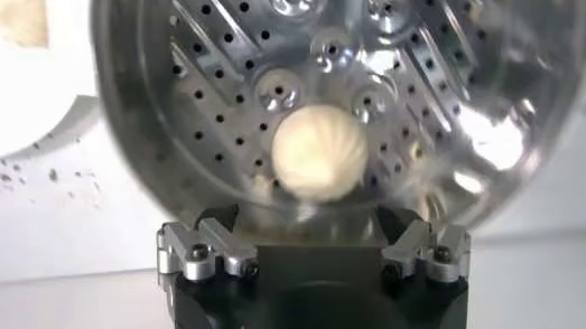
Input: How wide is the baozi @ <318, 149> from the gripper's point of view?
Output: The baozi @ <318, 149> has a width of 7 cm.
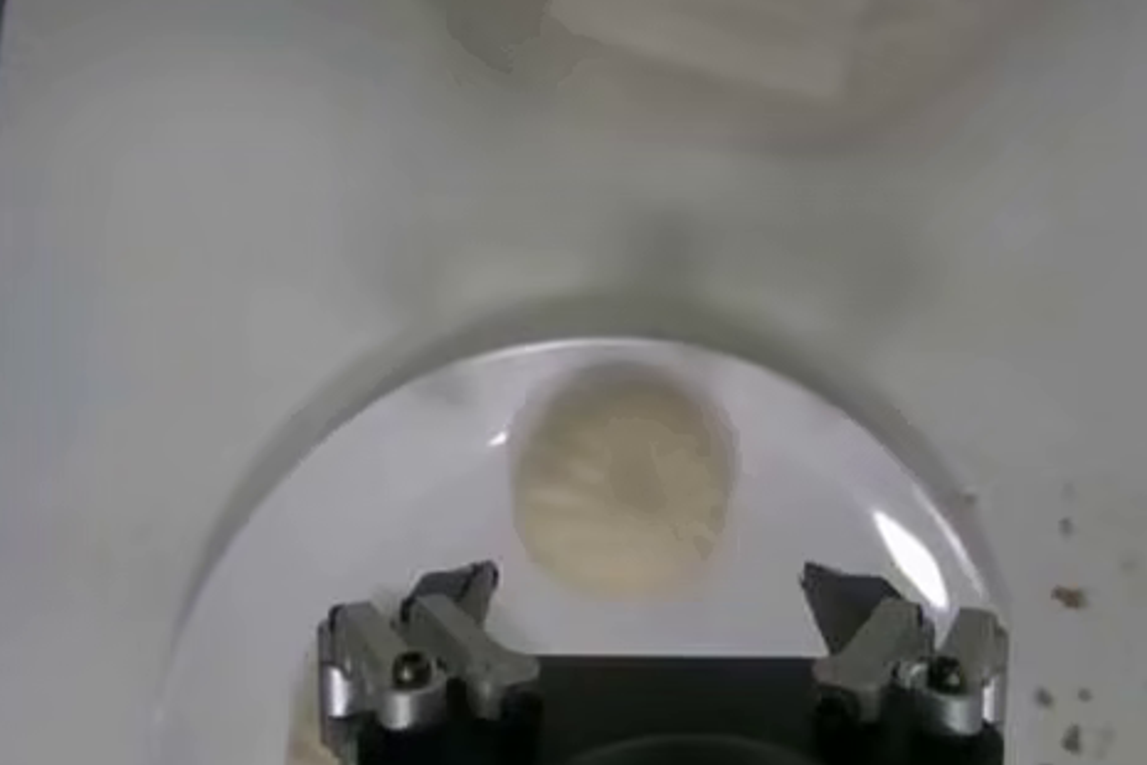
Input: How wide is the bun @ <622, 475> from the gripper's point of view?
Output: The bun @ <622, 475> has a width of 8 cm.
